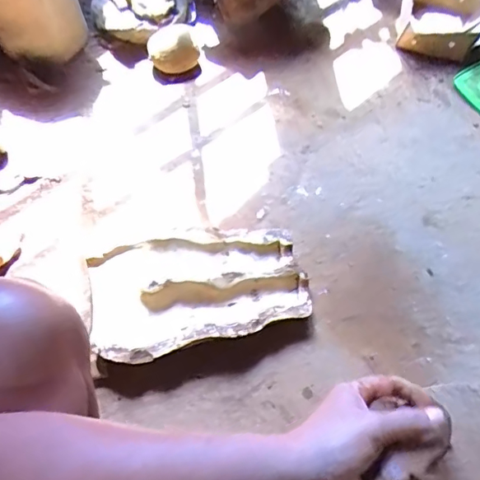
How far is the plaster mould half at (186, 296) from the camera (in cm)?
81.2
